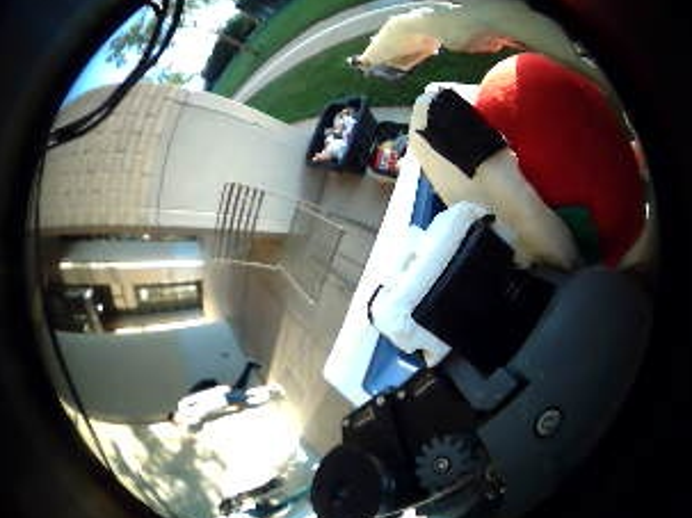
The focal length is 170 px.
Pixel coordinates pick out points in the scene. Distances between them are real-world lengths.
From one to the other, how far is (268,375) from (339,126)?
3.336m

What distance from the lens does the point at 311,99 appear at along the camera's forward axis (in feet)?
5.406

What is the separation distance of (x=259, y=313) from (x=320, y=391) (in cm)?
140.1

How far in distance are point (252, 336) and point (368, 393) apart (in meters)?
3.085

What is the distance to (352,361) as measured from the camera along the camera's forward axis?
34.7 centimetres

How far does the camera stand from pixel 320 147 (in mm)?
1173

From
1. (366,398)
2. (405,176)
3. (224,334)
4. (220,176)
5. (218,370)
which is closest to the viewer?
(405,176)

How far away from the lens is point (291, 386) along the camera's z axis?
1931 mm

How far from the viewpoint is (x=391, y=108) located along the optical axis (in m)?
1.101

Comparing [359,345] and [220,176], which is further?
[220,176]

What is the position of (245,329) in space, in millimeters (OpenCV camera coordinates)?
(-1826, 1316, 2764)

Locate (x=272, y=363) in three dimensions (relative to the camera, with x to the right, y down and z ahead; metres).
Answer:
(-1.051, 1.545, 2.179)

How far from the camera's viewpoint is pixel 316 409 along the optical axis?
5.441 ft

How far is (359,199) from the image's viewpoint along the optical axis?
125.2 centimetres

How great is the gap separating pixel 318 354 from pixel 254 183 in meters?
1.591

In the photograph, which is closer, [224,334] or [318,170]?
[318,170]

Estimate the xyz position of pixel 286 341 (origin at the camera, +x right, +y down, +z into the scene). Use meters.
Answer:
(-0.704, 0.992, 1.903)

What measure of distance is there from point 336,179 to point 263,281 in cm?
166.0

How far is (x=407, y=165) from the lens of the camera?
273mm

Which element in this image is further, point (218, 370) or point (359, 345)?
point (218, 370)

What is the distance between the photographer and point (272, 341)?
6.949 feet

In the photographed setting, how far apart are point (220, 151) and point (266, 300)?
1.885 meters

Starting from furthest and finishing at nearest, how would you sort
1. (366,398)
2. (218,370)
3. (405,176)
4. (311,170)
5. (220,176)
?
(218,370), (311,170), (220,176), (366,398), (405,176)
